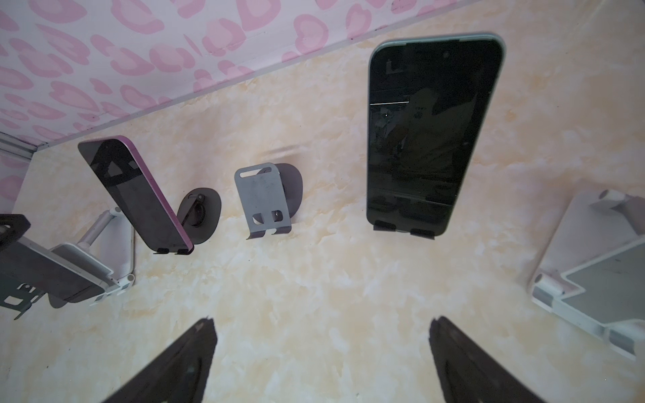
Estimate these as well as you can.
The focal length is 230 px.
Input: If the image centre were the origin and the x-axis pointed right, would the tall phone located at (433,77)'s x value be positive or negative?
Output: positive
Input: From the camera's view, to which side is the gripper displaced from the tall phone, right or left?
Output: left
